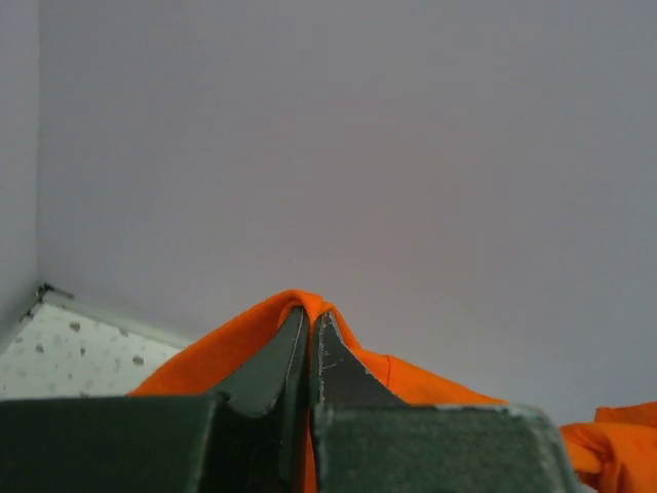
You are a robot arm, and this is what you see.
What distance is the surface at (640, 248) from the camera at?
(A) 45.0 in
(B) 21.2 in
B
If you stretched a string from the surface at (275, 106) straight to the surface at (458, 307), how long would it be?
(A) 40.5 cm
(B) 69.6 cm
A
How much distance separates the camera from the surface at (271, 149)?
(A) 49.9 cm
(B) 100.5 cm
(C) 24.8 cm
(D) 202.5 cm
A
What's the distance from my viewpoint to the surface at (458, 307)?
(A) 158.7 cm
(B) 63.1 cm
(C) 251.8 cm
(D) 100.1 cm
B
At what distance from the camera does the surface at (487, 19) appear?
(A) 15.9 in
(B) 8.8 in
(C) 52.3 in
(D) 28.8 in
A
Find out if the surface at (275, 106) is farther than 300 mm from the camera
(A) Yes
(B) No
A
